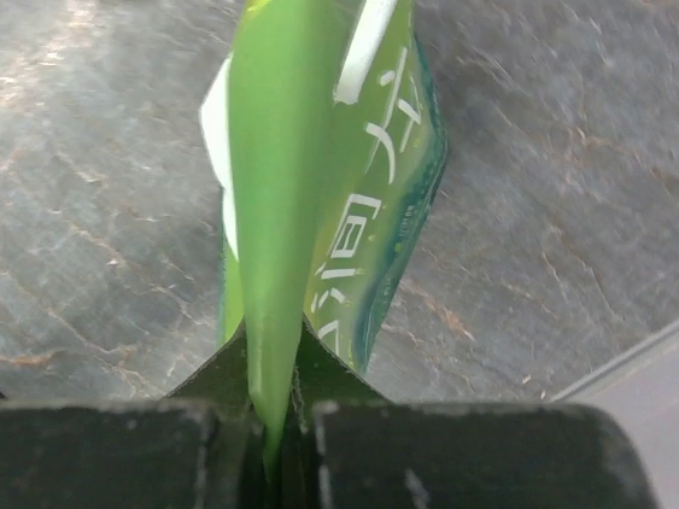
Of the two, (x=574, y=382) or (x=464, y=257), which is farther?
(x=574, y=382)

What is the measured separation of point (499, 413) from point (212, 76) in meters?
0.357

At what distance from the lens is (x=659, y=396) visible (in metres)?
0.437

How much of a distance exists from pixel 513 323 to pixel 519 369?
4.1cm

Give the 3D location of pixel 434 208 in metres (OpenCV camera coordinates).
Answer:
(0.069, -0.034, 0.393)

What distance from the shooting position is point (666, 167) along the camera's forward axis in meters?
0.402

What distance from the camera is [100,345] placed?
0.399 metres

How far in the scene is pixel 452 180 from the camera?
389 millimetres

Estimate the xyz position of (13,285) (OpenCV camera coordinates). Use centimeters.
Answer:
(-25.3, 2.4, 37.9)

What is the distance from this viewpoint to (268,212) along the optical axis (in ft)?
0.279

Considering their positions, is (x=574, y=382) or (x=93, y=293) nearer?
(x=93, y=293)

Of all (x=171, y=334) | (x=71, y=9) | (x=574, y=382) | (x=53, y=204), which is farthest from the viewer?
(x=574, y=382)

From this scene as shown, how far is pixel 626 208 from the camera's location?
408 mm

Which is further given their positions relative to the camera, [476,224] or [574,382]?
[574,382]

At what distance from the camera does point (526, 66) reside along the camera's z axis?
37.2 centimetres

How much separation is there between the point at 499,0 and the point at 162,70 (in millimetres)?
234

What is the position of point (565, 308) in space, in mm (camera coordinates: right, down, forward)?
(174, 42, 426)

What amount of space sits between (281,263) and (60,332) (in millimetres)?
378

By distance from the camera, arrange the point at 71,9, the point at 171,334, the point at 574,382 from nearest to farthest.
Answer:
the point at 71,9
the point at 171,334
the point at 574,382

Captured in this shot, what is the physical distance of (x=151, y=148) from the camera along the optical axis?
361 millimetres

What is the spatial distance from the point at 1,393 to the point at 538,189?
0.470 m

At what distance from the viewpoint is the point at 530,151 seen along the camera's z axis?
0.389m

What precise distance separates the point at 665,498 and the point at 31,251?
481 millimetres
